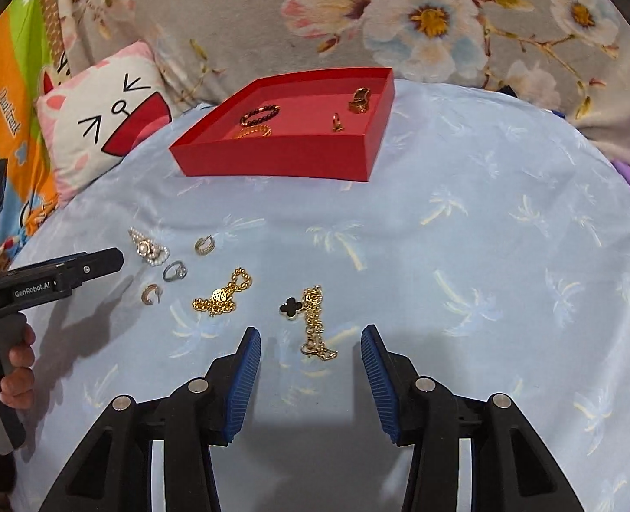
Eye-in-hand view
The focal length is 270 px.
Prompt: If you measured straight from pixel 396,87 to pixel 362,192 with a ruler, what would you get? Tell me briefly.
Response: Measured point to point, pixel 396,87 and pixel 362,192 are 0.287 meters apart.

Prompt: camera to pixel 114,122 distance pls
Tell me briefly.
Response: The estimated depth of pixel 114,122 from the camera is 0.414 meters.

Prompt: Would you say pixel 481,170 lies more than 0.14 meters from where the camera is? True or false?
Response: True

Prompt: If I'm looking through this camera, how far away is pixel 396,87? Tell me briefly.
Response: In camera coordinates, pixel 396,87 has a depth of 0.371 meters.

